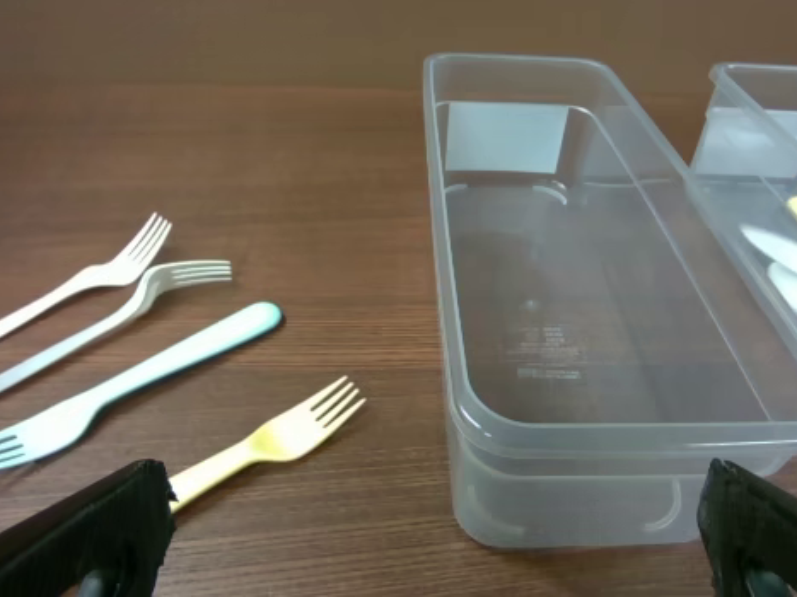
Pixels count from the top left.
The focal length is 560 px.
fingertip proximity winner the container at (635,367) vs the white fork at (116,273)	container
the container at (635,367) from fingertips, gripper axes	right 111 mm, down 103 mm and forward 191 mm
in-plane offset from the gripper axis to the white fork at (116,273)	left 198 mm and down 67 mm
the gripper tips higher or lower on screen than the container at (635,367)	lower
